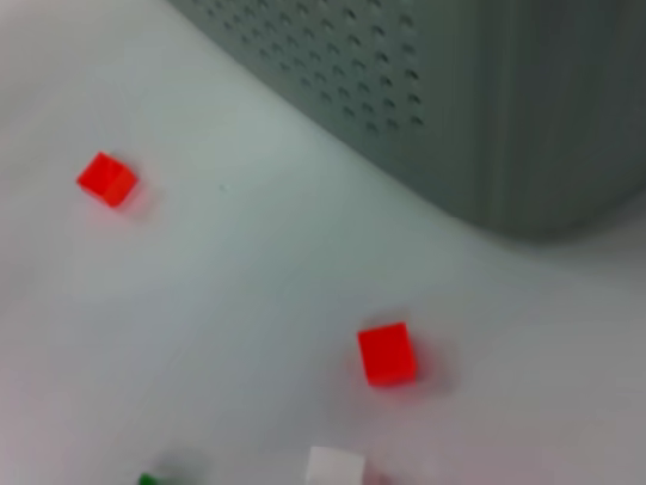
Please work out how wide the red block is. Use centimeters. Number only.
1.7
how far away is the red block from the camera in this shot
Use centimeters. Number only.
22.7
